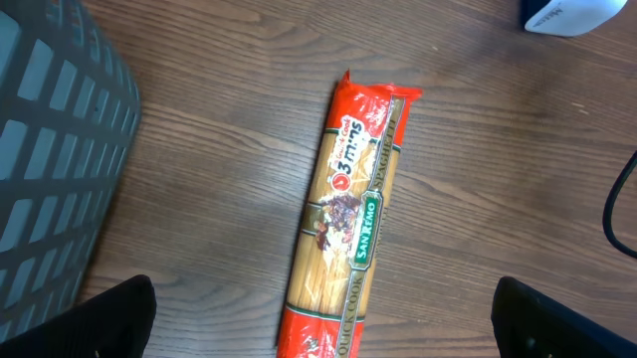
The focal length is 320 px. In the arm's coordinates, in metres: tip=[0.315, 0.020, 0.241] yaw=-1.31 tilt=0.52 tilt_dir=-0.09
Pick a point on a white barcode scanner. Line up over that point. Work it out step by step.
White barcode scanner: pixel (560, 18)
Where the gripper would land: (273, 218)
Gap right in the picture ≈ 0.322 m
Gap up in the picture ≈ 0.231 m
Picture right, in the arm's axes = (cos(yaw), sin(yaw)) = (cos(-1.31), sin(-1.31)) = (0.258, -0.966)
Picture up, in the arm's axes = (-sin(yaw), cos(yaw)) = (0.966, 0.258)
Move = gap right * picture right + gap up * picture up = 0.322 * (0.258, -0.966) + 0.231 * (0.966, 0.258) = (0.306, -0.251) m
New position = tip + move = (0.315, 0.020) + (0.306, -0.251) = (0.621, -0.231) m
Length of the move = sqrt(0.306^2 + (-0.251)^2) = 0.396 m
Lined up to begin with (within 0.02 m)? 0.396 >= 0.02, so no
